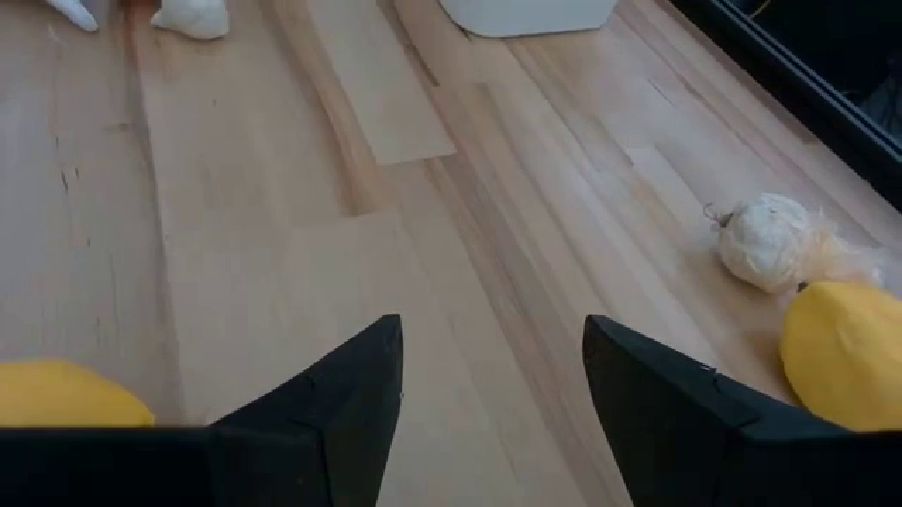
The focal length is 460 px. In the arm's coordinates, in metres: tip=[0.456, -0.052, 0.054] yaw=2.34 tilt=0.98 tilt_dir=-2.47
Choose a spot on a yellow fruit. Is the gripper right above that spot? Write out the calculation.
Yellow fruit: pixel (840, 344)
Going straight down, the gripper lands at: (459, 412)
Gap right in the image ≈ 0.135 m
Gap up in the image ≈ 0.022 m
Image right, in the arm's axes = (cos(yaw), sin(yaw)) = (cos(2.34), sin(2.34)) = (-0.696, 0.718)
Image up, in the arm's axes = (-sin(yaw), cos(yaw)) = (-0.718, -0.696)
Move = gap right × image right + gap up × image up = 0.135 × (-0.696, 0.718) + 0.022 × (-0.718, -0.696) = (-0.110, 0.082) m
New position = tip + move = (0.456, -0.052) + (-0.110, 0.082) = (0.346, 0.030) m
Distance to move = √((-0.110)² + 0.082²) = 0.137 m
Lined up (within 0.02 m)? 0.137 ≥ 0.02, so no
